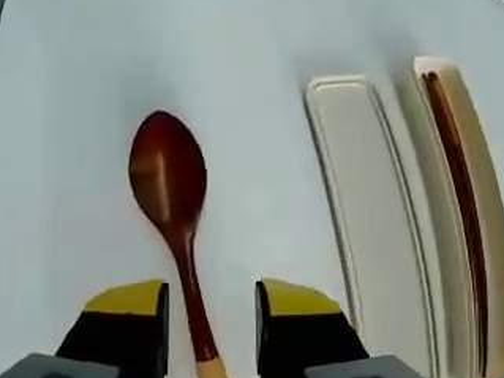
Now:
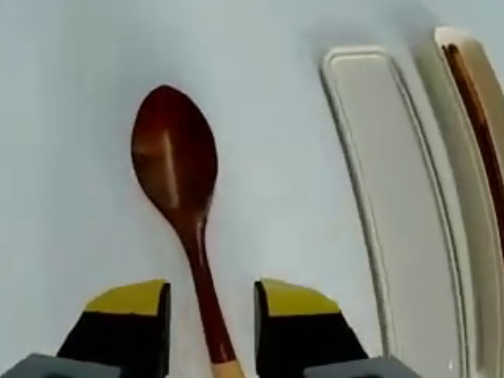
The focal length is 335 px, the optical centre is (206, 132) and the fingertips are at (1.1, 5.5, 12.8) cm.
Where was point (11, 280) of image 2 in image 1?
[12, 285]
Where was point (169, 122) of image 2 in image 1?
[163, 143]
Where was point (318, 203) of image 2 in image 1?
[297, 221]
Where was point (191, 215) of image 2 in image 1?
[181, 228]
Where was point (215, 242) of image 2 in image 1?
[202, 254]
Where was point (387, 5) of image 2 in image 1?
[373, 31]
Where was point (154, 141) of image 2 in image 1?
[148, 160]
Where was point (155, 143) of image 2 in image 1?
[150, 161]
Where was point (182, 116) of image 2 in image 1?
[175, 138]
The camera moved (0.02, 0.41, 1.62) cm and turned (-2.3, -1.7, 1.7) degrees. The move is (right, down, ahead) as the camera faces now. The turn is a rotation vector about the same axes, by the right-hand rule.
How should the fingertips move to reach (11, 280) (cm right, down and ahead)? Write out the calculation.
In image 1: (12, 285)
Lens distortion: significant, but it mostly cancels in the depth
Corrected for the turn = (12, 285) rotated by (2.3, 1.7, -1.7) degrees = (33, 272)
Shift in x = 33 − 11 = 22 px
Pixels from centre = 33 − 206 = -173 px
Depth = (focal length × move right − pixels from centre × move ahead) ÷ shift = (335 × 0.02 − (-173) × 1.62) ÷ 22 = (6.7 − (-280.26)) ÷ 22 = 286.96 ÷ 22 = 13.0 cm
Right of the camera ≈ -9.4 cm
Down from the camera ≈ 7.2 cm
Offset = (right, down, depth) − fingertips = (-9.4, 7.2, 13.0) − (1.1, 5.5, 12.8) = (-10.5, 1.7, 0.2) cm
Between the fingers? no
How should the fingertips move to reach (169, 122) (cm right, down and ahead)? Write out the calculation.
In image 1: (163, 143)
Lens distortion: too large to triangulate
Depth ≈ 15.5 cm
Right of the camera = (x − centre x) × depth ÷ focal length = (169 − 206) × 15.5 ÷ 335 = -1.7 cm
Down from the camera = (y − centre y) × depth ÷ focal length = (122 − 132) × 15.5 ÷ 335 = -0.5 cm
Offset = (right, down, depth) − fingertips = (-1.7, -0.5, 15.5) − (1.1, 5.5, 12.8) = (-2.8, -6.0, 2.7) cm
Between the fingers? no
